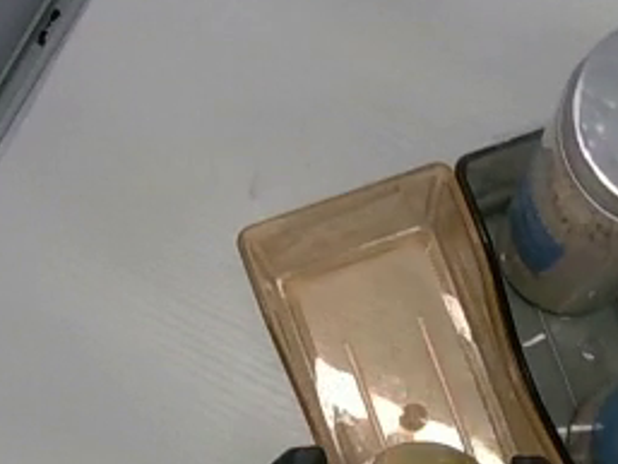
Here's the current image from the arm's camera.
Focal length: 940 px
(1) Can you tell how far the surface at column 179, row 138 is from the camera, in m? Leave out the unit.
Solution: 0.417
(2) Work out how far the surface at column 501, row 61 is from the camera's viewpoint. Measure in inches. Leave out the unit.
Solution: 16.4
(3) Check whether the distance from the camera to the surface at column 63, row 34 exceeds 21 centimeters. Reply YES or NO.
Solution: YES
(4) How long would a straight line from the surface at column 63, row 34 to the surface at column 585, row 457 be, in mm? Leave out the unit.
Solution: 282
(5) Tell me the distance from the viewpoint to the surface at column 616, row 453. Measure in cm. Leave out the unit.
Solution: 29.6
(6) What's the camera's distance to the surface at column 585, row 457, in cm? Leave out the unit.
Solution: 33.5
